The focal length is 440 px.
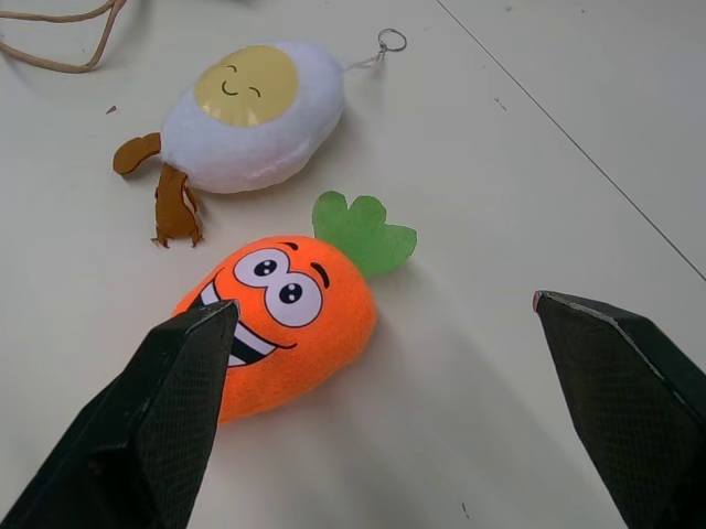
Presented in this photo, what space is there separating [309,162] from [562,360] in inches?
6.89

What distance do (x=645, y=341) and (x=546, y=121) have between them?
0.772 ft

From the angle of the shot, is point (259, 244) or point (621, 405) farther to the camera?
point (259, 244)

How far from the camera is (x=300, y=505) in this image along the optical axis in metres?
0.164

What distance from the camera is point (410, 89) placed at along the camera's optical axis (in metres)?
0.263

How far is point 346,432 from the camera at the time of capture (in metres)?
0.179

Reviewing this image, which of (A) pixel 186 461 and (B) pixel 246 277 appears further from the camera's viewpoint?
(B) pixel 246 277

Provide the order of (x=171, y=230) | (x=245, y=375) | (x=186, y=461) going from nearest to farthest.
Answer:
(x=186, y=461)
(x=245, y=375)
(x=171, y=230)

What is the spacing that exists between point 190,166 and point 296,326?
9.8cm

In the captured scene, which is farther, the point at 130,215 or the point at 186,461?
the point at 130,215

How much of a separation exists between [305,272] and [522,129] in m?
0.178

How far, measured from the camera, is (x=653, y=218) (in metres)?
0.252

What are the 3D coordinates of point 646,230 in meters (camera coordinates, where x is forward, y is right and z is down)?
(0.249, 0.172, -0.019)

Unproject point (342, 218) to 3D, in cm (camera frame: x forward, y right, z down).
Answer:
(19.9, -0.3, -2.1)

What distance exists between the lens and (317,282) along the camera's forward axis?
0.167 m

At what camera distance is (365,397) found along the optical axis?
0.612ft

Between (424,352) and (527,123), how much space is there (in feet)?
0.535

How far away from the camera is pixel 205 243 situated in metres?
0.212

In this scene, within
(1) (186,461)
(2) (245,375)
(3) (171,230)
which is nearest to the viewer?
(1) (186,461)

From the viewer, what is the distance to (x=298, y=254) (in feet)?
0.565

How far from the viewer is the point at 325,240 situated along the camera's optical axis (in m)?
0.199

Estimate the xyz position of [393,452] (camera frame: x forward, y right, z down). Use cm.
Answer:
(17.9, 1.9, 7.7)
